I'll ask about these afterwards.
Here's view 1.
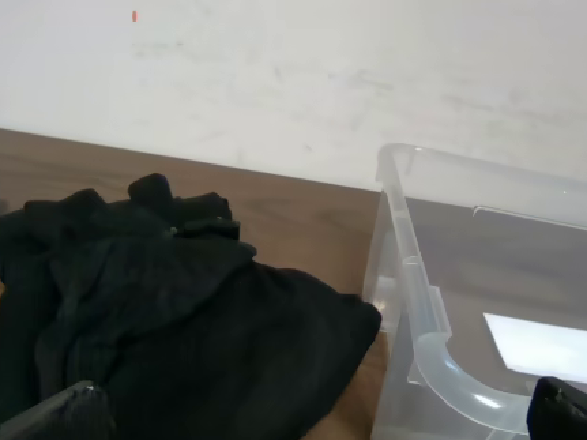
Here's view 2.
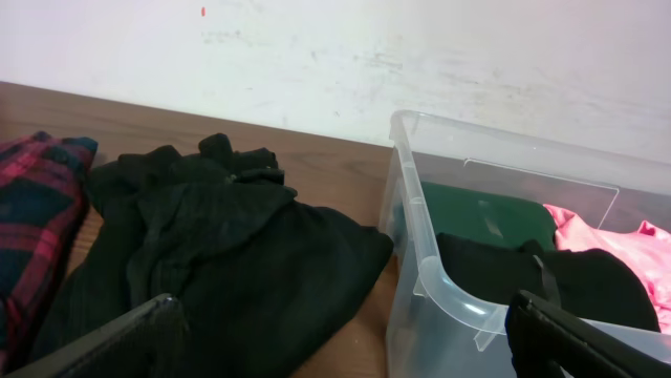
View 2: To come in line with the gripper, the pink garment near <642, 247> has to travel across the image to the left.
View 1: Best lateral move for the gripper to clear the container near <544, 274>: left.
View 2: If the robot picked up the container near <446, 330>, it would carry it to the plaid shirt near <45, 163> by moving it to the left in the frame.
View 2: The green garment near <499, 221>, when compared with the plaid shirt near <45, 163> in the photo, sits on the right.
